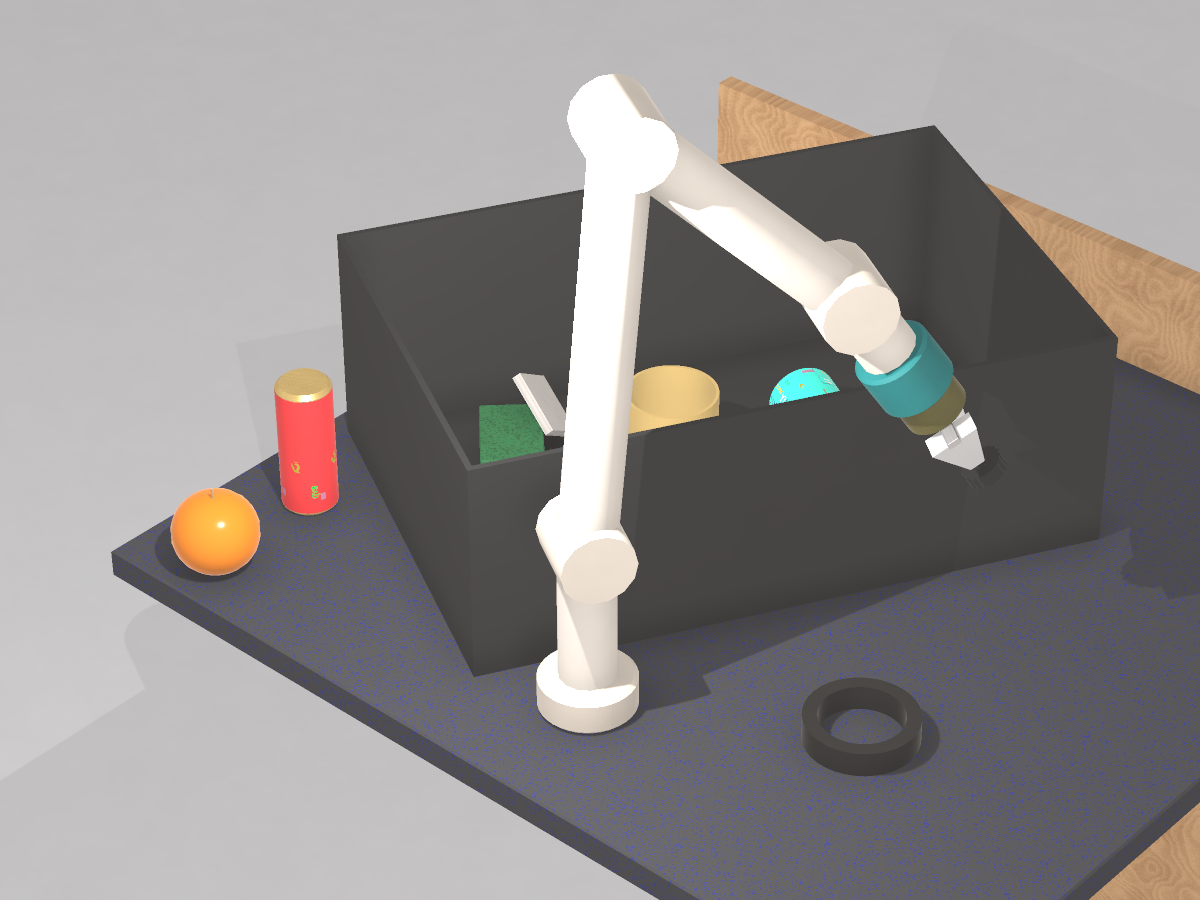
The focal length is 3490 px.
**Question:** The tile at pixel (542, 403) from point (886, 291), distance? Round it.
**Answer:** 55 centimetres

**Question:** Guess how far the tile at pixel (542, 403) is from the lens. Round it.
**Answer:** The camera is 328 centimetres from the tile at pixel (542, 403).

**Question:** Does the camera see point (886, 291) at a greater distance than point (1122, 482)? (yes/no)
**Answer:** no

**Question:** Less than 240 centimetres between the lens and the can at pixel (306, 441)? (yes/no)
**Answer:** no

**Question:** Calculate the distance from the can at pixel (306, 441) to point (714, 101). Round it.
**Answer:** Best guess: 227 centimetres.

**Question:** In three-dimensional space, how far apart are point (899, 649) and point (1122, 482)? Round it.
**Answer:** I get 34 centimetres.

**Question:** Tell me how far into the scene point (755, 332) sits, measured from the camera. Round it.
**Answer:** I'd say 344 centimetres.

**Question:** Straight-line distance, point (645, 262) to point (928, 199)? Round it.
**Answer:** Around 29 centimetres, point to point.

